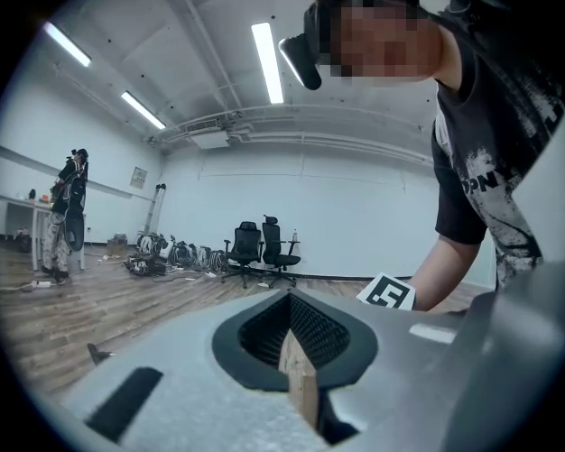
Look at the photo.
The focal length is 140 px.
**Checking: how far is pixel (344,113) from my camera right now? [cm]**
Somewhere near 223.1 centimeters.

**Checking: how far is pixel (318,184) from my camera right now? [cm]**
Somewhere near 279.7 centimeters.

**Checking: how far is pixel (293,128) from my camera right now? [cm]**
Somewhere near 270.2 centimeters.

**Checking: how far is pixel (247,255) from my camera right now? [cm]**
Somewhere near 208.3 centimeters.

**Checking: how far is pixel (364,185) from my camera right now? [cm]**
Somewhere near 265.9 centimeters.

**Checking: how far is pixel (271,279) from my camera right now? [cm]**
Somewhere near 240.5 centimeters.

